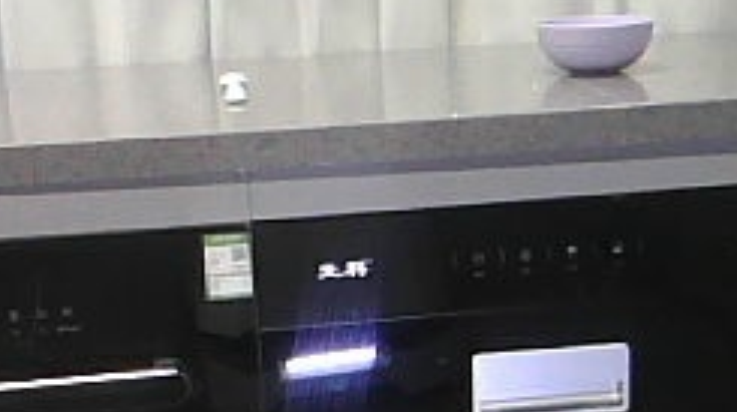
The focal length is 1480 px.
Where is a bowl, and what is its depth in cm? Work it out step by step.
Pixel: (585, 40)
Edges: (539, 45), (648, 45)
Span in the image = 648 − 539 = 109 px
True span ≈ 11.8 cm
Distance from the camera = focal length × true span / span in the image = 1480 × 11.8 / 109 = 160.2 cm
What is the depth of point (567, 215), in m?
1.459
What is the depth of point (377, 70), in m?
1.780
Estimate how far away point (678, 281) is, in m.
1.494
